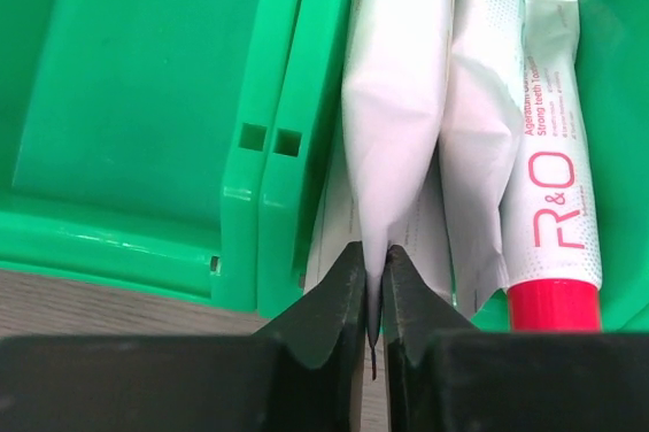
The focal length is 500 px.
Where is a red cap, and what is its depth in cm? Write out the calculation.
Position in the image: (551, 303)
Endpoints: (509, 305), (599, 305)
Apparent span = 599 − 509 = 90 px
Actual span ≈ 2.6 cm
Depth = focal length × actual span / apparent span = 500 × 2.6 / 90 = 14.4 cm
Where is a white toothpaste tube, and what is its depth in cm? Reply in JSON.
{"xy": [551, 253], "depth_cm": 15.1}
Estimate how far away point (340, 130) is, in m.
0.159
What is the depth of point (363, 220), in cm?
13.3
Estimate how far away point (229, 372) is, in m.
0.032
